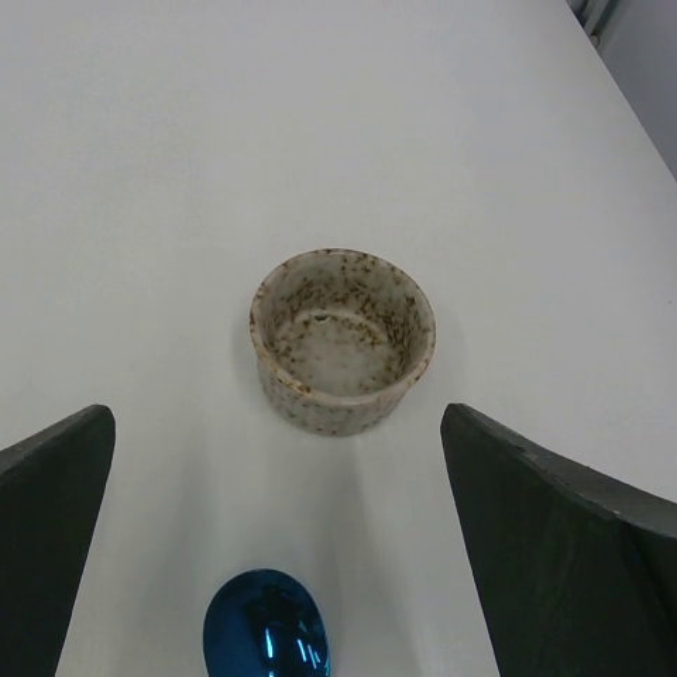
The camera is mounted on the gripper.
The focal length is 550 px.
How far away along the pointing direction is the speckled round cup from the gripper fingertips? 8.8 centimeters
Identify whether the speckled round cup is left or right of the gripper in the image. Right
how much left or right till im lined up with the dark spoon Left 0.5 centimeters
